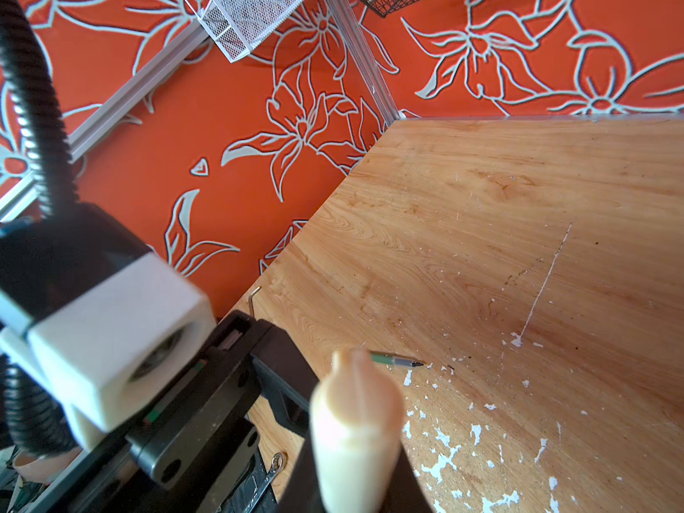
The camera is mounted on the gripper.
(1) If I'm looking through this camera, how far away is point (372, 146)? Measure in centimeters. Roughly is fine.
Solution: About 81 cm
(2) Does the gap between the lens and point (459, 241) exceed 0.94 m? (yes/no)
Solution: No
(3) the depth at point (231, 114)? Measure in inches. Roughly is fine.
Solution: About 25 in
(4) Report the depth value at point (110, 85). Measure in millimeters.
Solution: About 532 mm
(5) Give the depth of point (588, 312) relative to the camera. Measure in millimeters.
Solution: About 309 mm
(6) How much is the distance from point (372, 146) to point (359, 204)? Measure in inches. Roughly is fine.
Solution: About 9 in
